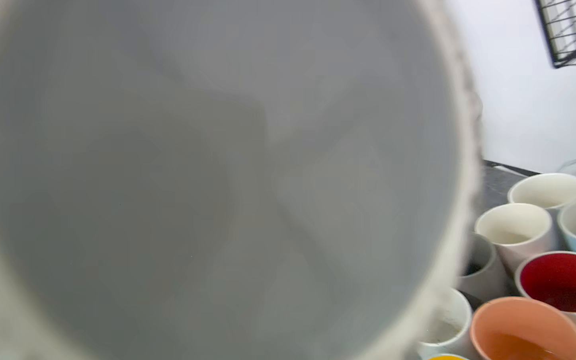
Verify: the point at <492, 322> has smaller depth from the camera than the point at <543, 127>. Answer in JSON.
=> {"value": true}
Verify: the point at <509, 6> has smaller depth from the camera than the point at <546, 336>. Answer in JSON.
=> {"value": false}
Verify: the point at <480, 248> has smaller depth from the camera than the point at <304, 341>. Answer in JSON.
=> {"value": false}
